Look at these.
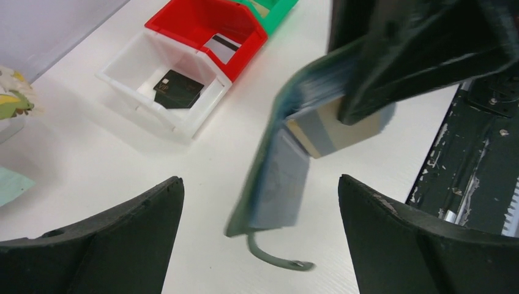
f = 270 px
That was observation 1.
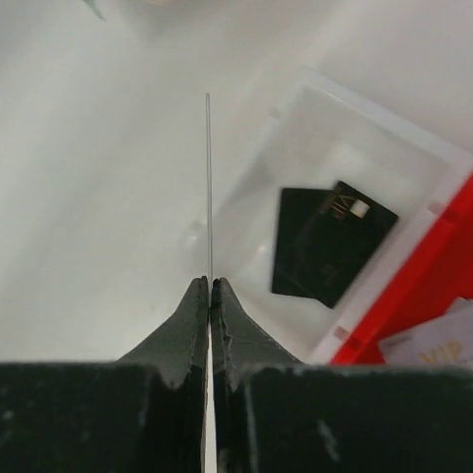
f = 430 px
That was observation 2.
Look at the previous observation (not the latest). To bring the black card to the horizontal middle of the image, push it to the right.
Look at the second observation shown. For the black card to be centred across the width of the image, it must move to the left.
